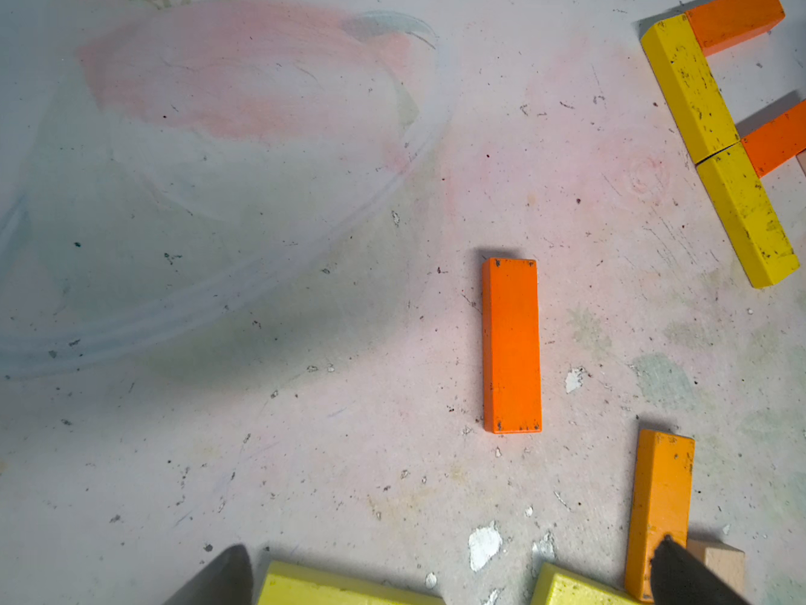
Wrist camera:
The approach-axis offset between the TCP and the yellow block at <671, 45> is 24.8 cm.
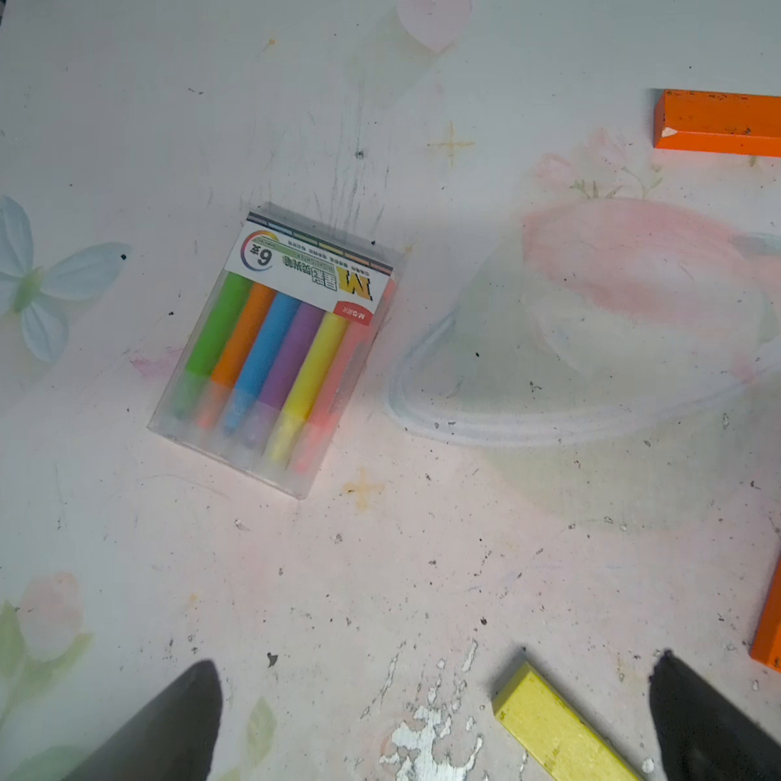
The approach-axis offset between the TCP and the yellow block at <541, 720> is 7.1 cm.
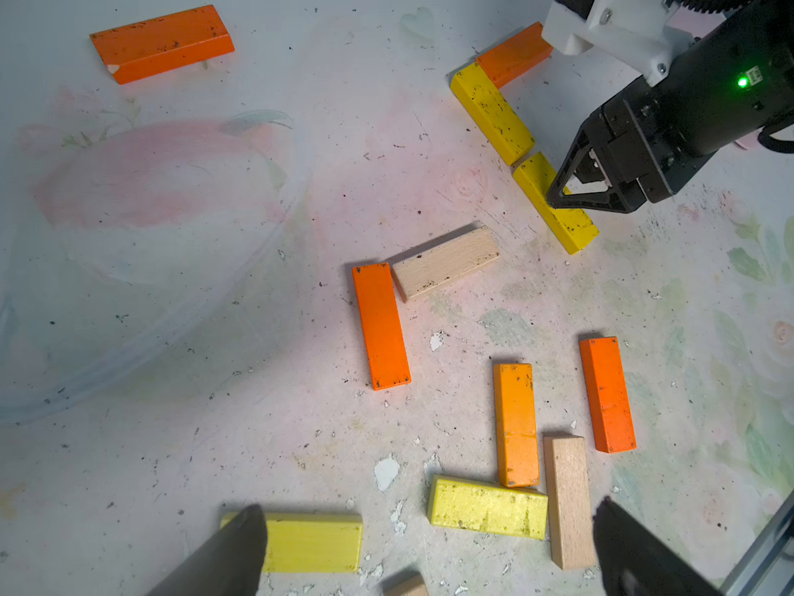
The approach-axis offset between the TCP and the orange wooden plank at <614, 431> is 14.3 cm.
